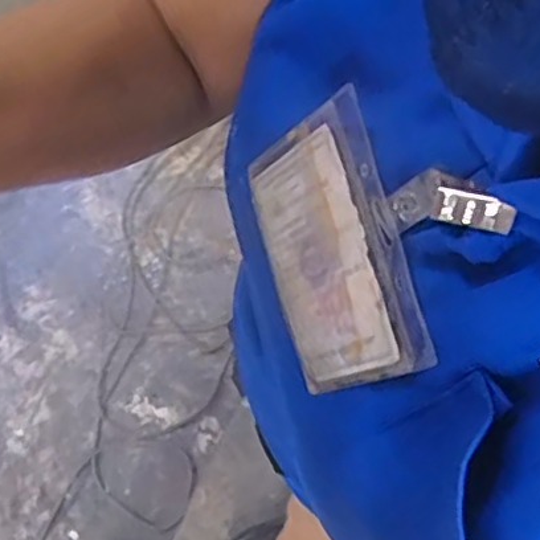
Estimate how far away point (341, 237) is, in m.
0.297
